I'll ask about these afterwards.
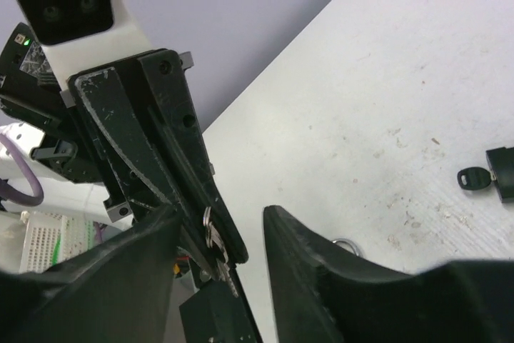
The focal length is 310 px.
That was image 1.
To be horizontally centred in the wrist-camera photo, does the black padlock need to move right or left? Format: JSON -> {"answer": "left"}
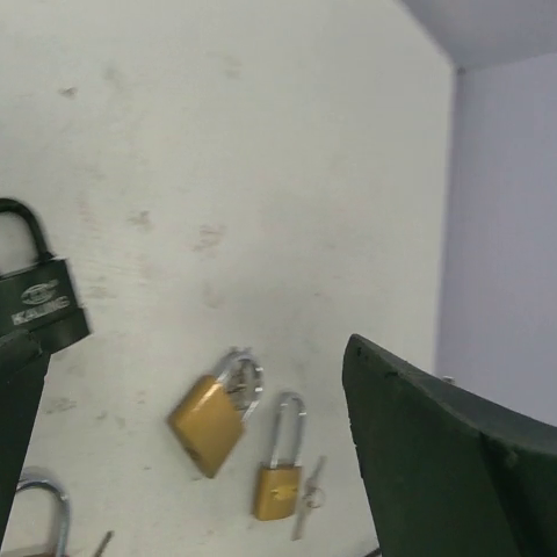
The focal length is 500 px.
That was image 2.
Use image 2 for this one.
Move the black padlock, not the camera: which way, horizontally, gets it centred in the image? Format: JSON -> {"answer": "right"}
